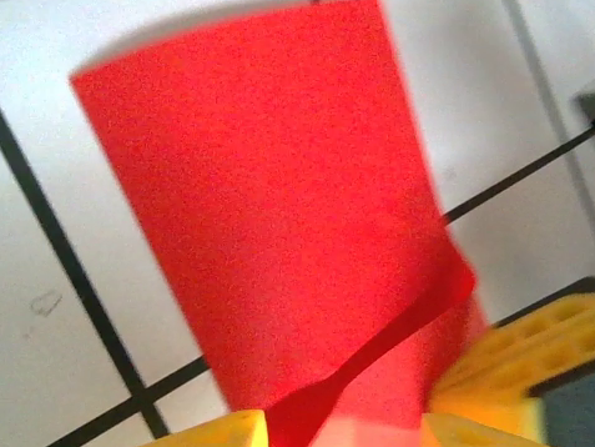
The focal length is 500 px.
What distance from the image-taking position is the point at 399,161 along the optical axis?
6.60 inches

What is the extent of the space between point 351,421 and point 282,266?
0.159 ft

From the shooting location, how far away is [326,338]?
0.469ft

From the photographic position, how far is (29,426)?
4.21 inches

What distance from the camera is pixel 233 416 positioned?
8.6 centimetres

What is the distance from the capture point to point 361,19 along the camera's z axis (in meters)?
0.170

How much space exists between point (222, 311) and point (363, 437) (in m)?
0.055

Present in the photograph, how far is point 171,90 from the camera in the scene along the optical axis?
0.135 meters

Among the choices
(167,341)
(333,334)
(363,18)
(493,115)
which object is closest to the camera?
(167,341)

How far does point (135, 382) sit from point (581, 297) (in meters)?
0.132

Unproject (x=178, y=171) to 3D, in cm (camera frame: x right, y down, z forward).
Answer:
(-3.1, -1.3, 13.2)

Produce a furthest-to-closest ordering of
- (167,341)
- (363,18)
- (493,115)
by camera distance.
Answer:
1. (493,115)
2. (363,18)
3. (167,341)

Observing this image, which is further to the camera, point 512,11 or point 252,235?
point 512,11

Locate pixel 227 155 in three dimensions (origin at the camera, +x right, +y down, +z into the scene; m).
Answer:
(-0.019, -0.019, 0.139)

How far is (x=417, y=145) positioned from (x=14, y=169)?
121 millimetres

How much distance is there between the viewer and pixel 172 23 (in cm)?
13.9

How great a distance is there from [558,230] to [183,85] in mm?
161

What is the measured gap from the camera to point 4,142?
0.115m

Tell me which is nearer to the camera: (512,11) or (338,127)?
(338,127)

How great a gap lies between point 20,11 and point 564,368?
159mm

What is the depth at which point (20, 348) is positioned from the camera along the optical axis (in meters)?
0.109

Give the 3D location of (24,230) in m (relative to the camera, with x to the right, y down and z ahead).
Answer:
(-0.061, 0.002, 0.114)

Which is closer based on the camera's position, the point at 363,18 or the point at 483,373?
the point at 483,373
